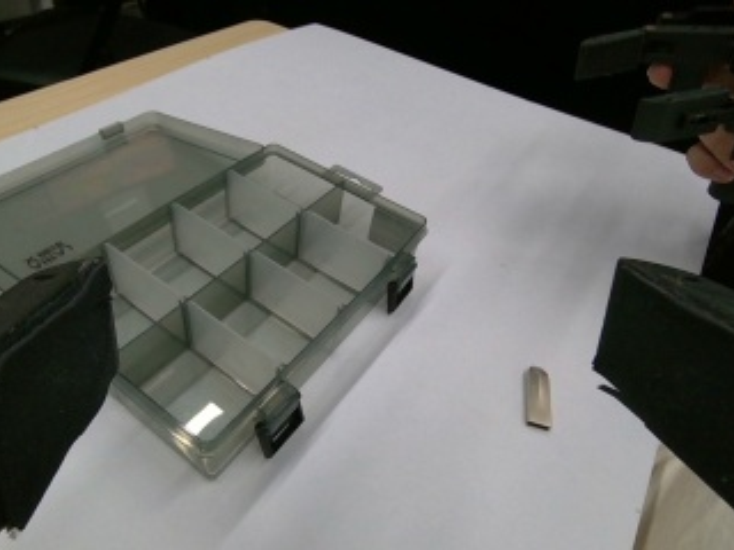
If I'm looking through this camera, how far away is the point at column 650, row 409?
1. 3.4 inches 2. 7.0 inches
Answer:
1
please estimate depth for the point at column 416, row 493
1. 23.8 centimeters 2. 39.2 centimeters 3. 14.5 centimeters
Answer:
1
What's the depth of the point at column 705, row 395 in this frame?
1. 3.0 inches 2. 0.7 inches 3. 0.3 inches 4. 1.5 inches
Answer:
1
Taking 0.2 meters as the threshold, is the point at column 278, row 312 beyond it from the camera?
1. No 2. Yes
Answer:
2
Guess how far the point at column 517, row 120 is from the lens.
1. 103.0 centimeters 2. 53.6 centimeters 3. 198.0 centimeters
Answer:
2
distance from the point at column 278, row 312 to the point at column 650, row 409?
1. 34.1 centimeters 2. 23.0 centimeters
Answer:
2
